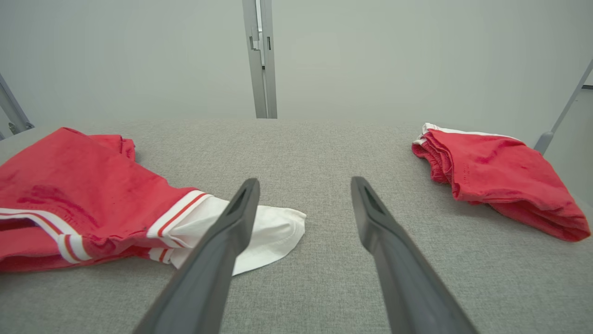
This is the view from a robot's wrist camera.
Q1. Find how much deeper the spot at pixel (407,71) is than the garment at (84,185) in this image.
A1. Approx. 0.471 m.

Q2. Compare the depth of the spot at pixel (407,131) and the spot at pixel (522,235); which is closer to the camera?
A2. The spot at pixel (522,235).

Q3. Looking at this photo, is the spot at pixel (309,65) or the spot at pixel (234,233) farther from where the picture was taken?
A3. The spot at pixel (309,65).

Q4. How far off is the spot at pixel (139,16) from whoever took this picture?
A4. Approx. 0.667 m.

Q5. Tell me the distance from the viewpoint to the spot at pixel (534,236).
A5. Approx. 0.228 m.

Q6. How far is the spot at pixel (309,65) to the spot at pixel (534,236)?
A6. Approx. 0.650 m.

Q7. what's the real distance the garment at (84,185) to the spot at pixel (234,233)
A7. Approx. 0.237 m.

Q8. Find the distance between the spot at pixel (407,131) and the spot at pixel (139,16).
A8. Approx. 0.819 m.

